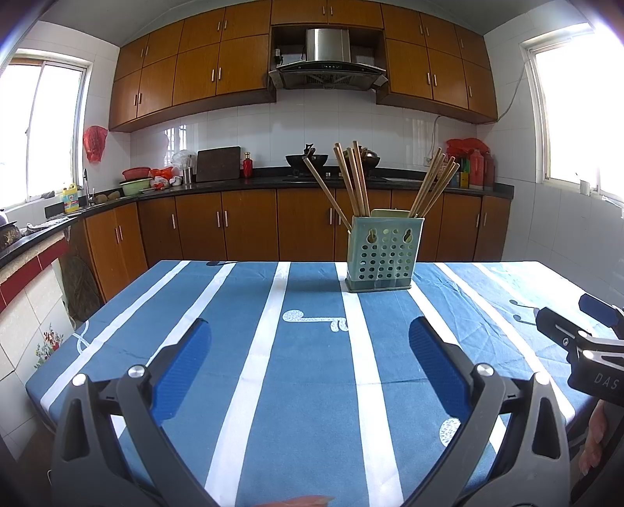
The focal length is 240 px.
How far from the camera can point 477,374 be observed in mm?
61

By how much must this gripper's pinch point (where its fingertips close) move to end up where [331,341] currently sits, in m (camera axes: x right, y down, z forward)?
(0.028, 0.081, 0.174)

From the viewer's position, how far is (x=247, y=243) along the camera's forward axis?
159.4 cm

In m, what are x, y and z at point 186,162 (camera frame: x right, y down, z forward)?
(-1.131, -0.836, 1.844)

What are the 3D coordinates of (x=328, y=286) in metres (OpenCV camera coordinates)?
(0.034, 0.060, 0.454)

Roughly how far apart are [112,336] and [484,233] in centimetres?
216.9

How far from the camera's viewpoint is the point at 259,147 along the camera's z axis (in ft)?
6.228

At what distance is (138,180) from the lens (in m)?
1.671

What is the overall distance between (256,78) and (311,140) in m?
0.724

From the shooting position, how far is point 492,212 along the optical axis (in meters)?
1.499

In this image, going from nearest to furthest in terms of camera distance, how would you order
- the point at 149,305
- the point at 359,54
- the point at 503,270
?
the point at 149,305 < the point at 503,270 < the point at 359,54

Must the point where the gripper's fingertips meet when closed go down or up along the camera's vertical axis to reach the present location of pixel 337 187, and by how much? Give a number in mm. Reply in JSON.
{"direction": "up", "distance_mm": 460}

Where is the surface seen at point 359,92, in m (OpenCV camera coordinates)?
(0.425, -1.426, 1.728)

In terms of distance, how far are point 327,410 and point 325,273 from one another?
1.061 ft

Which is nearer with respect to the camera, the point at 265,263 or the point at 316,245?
the point at 265,263

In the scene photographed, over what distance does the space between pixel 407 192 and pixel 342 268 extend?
1.193 metres

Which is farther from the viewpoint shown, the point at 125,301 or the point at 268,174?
the point at 268,174

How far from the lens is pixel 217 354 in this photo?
0.890ft

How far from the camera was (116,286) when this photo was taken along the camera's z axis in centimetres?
125.2

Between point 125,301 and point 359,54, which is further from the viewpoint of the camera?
point 359,54

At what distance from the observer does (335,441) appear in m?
0.166

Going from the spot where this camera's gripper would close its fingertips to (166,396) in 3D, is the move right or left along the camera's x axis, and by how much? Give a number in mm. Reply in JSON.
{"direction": "left", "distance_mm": 52}

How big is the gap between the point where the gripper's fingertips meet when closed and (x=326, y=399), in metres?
0.143

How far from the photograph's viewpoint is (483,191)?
148.9 cm

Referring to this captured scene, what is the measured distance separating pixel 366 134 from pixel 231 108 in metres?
1.225

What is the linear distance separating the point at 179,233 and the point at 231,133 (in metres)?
0.994

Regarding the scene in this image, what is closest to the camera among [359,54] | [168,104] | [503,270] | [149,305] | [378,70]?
[149,305]
